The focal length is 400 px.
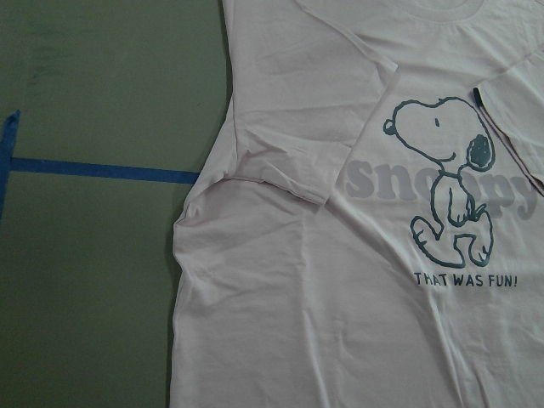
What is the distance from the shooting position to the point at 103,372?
0.874 ft

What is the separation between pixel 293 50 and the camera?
1.209 feet

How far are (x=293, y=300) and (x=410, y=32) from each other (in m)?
0.302

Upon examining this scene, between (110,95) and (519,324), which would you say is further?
(519,324)

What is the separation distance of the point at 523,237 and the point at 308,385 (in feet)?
0.822

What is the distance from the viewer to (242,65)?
13.81 inches

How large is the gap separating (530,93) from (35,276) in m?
0.499

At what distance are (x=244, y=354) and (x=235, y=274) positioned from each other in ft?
0.190

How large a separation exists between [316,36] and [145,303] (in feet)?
0.934

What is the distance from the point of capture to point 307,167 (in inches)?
13.37

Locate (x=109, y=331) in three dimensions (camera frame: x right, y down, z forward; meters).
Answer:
(-0.113, 0.086, 0.274)

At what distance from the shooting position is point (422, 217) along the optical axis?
35.7 centimetres

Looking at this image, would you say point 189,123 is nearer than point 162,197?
No

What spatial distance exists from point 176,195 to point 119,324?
0.101 meters

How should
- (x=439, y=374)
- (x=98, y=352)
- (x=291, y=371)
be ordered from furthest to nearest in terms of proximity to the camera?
(x=439, y=374)
(x=291, y=371)
(x=98, y=352)

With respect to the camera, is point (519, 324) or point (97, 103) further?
point (519, 324)

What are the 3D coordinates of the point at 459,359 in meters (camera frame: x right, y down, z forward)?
(0.157, 0.129, 0.332)

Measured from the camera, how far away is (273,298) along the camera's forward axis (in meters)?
0.306

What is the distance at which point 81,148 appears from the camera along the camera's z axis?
0.299m

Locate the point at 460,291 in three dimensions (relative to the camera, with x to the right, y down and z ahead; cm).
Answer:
(16.5, 7.5, 34.7)

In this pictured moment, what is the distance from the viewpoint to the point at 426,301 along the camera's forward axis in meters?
0.338

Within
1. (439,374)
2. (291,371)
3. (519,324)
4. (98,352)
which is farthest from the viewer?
(519,324)

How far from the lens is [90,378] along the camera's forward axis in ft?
0.866
